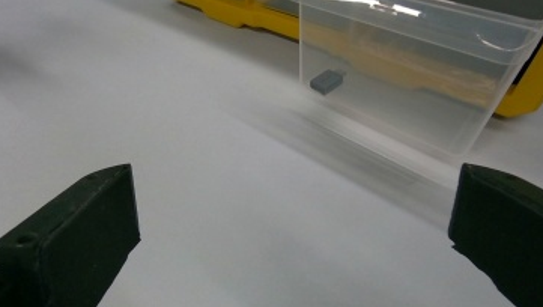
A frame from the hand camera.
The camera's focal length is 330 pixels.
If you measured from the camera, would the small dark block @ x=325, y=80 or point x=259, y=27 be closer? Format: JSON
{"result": "small dark block @ x=325, y=80"}

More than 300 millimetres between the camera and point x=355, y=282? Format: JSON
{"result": false}

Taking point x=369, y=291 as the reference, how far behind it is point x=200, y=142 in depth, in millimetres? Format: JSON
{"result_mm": 76}

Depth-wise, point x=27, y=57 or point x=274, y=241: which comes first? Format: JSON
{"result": "point x=274, y=241"}

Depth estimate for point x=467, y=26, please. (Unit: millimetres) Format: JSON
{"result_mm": 130}

